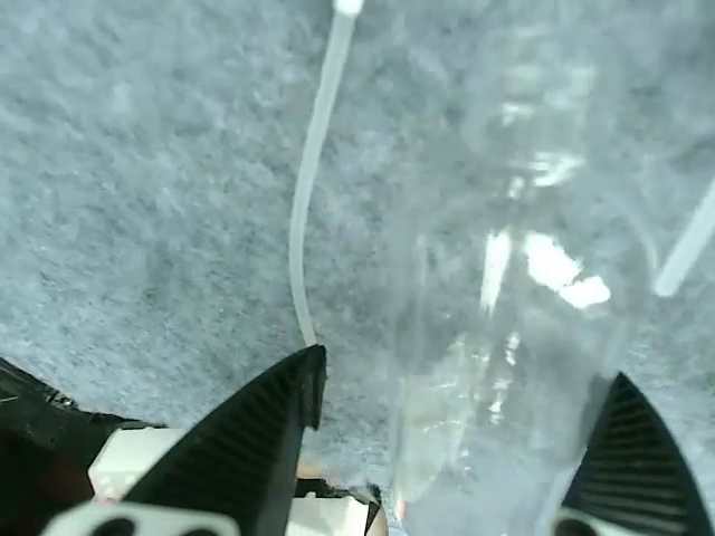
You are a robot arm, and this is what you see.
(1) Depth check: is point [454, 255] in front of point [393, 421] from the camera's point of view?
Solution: yep
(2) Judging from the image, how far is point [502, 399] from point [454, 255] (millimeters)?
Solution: roughly 51 mm
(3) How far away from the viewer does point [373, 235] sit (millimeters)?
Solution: roughly 112 mm
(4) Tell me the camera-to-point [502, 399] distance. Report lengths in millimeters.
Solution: roughly 139 mm
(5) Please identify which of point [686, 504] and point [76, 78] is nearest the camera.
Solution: point [686, 504]
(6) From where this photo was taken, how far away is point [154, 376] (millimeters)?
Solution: roughly 158 mm
